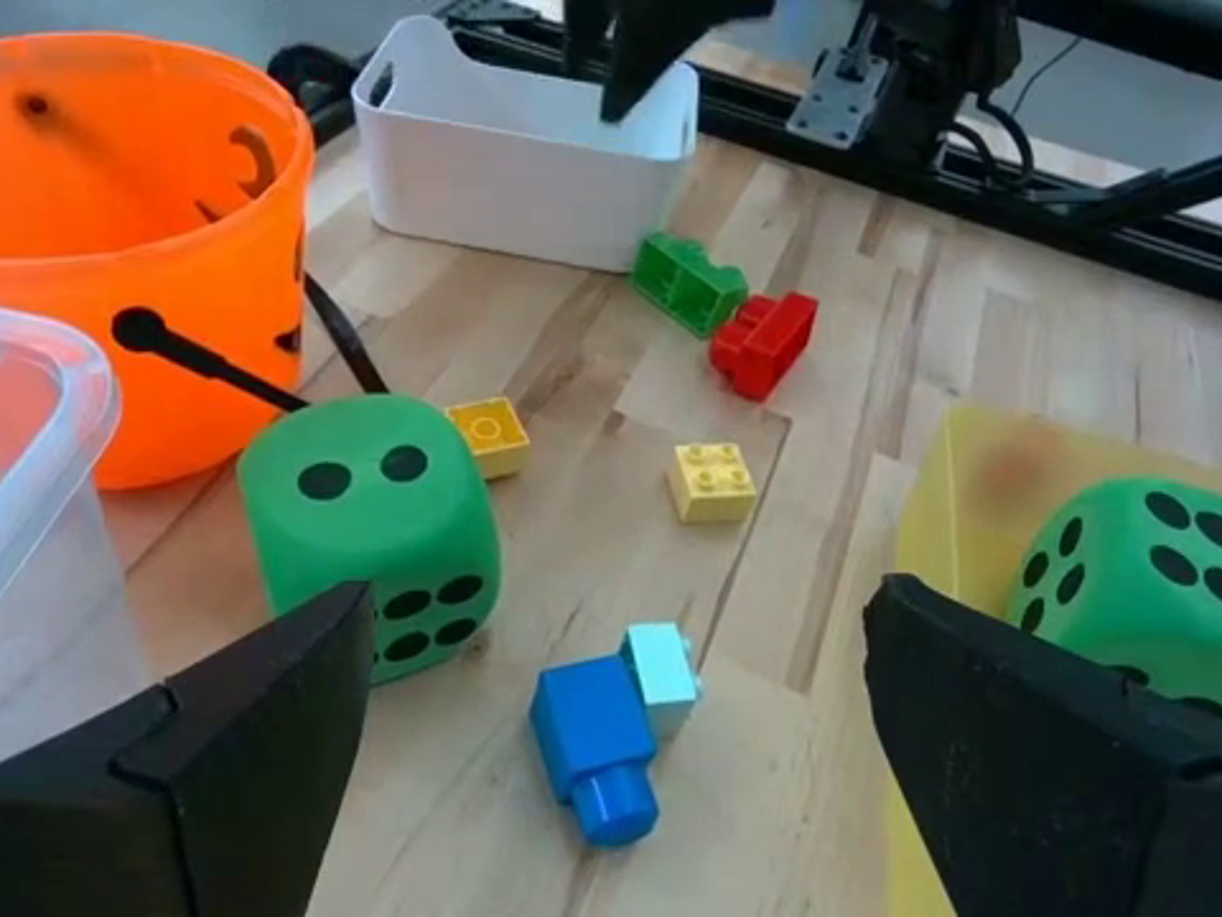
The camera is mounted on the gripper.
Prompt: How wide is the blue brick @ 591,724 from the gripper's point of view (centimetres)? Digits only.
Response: 3.9

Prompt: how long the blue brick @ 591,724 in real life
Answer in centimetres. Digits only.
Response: 6.0

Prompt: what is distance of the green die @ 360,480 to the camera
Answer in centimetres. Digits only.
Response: 27.8

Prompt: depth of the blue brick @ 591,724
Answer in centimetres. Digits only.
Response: 28.2

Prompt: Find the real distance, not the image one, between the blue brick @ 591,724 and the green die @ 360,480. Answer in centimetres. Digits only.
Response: 11.5

